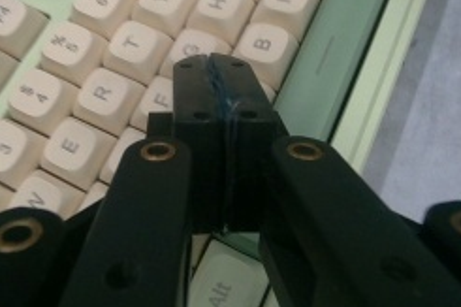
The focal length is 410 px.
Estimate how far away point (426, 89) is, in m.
0.138
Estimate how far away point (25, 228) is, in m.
0.061
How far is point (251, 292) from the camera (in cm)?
9.8
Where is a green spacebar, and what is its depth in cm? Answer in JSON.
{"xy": [311, 95], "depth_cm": 11.4}
